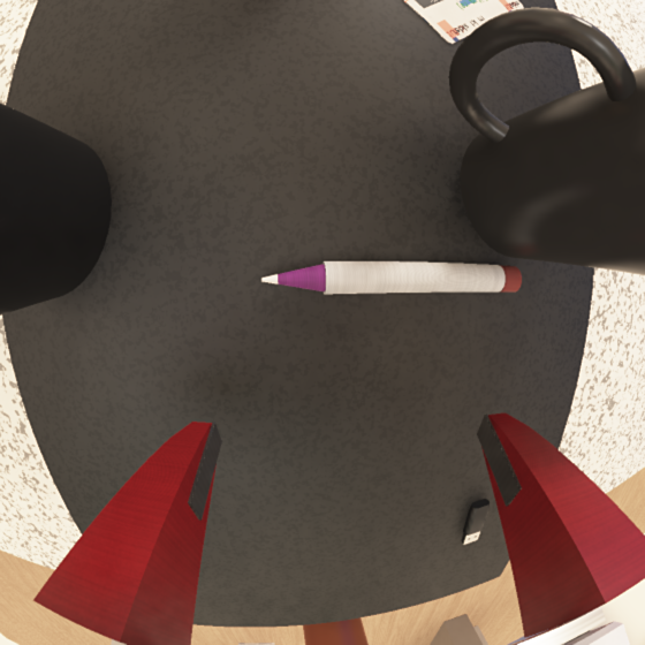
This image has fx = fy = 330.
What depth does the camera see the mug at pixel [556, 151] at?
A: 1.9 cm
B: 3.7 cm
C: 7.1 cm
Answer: C
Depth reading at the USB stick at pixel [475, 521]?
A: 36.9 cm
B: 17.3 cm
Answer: B
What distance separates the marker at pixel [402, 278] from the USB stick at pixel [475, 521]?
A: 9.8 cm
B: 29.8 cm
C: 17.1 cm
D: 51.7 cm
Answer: C
